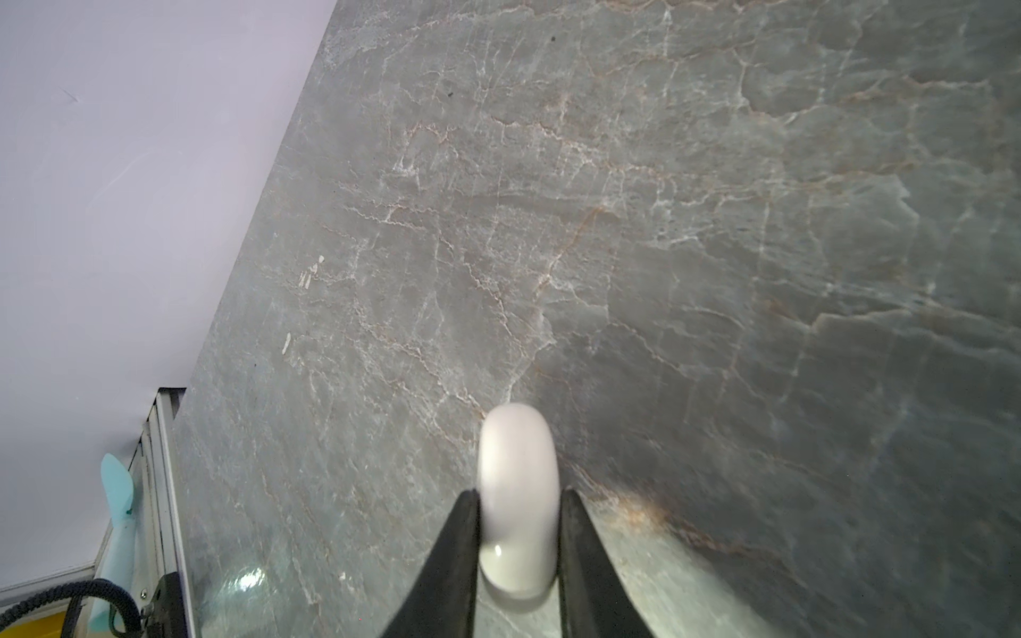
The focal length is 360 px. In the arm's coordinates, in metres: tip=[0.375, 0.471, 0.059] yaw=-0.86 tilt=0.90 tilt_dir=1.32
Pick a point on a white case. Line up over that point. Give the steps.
White case: at (516, 459)
Where the gripper would land: (581, 480)
Offset right in the image ~ 0.005 m (measured in the arm's xy plane; from this camera angle, the point appears left of the landing spot)
Offset up in the image ~ 0.014 m
Image right, in the arm's axes = (cos(yaw), sin(yaw)) = (cos(-0.86), sin(-0.86)) = (0.652, -0.758)
Image up, in the arm's axes = (-sin(yaw), cos(yaw)) = (0.758, 0.652)
Move = offset right * image right + offset up * image up = 0.005 * (0.652, -0.758) + 0.014 * (0.758, 0.652) = (0.014, 0.005) m
Goal = tip + move = (0.375, 0.471) + (0.014, 0.005) = (0.389, 0.476) m
Distance to move = sqrt(0.014**2 + 0.005**2) = 0.015 m
Lined up to begin with (within 0.02 m)? 0.015 < 0.02, so yes
